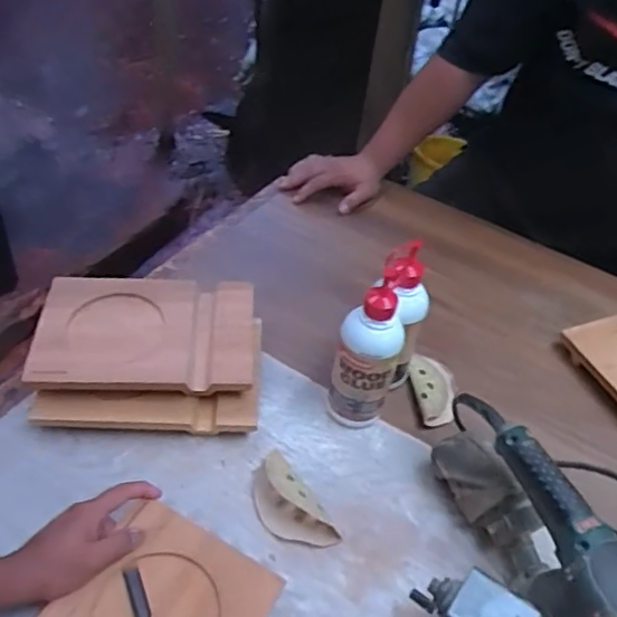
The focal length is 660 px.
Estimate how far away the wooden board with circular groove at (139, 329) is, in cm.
78.2
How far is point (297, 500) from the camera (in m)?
0.683
